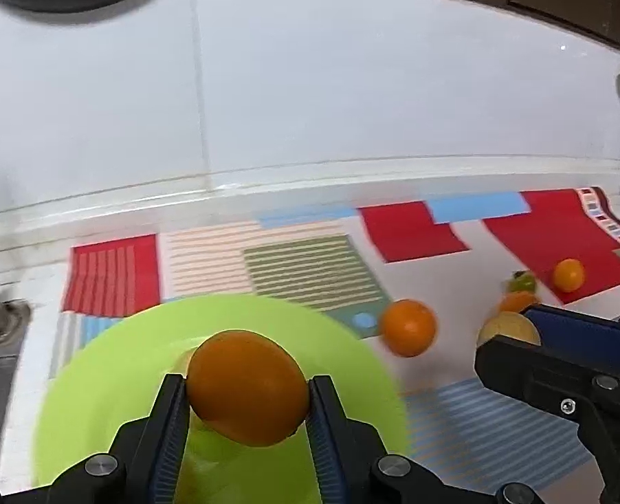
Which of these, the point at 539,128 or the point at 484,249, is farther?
the point at 539,128

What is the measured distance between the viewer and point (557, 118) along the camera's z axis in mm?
506

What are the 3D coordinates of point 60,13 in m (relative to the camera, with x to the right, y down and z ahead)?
(-0.199, -0.208, 0.269)

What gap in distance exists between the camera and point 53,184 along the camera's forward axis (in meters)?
0.348

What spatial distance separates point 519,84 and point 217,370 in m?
0.518

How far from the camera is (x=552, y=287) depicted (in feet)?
1.235

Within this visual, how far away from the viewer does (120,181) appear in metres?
0.373

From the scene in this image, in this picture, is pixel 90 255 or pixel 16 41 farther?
pixel 90 255

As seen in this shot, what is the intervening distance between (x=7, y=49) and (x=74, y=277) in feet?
0.723

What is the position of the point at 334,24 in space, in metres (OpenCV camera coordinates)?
(0.029, -0.213, 0.357)

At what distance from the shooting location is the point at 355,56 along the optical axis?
381mm

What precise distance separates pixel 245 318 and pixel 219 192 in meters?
0.159

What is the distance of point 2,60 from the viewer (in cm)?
26.8

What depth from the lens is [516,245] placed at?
17.11 inches

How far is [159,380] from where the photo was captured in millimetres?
254

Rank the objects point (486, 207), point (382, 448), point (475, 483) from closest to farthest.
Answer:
point (382, 448) → point (475, 483) → point (486, 207)

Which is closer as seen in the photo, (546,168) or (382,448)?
(382,448)

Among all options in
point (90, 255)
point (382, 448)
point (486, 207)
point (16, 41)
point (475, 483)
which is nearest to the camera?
point (382, 448)

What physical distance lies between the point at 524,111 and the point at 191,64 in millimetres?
410

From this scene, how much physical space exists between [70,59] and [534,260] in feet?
1.615

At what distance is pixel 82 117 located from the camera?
327 millimetres

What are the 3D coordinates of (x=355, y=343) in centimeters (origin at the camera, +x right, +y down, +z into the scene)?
(3.1, 6.0, 27.7)

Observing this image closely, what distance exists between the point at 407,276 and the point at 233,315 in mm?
167
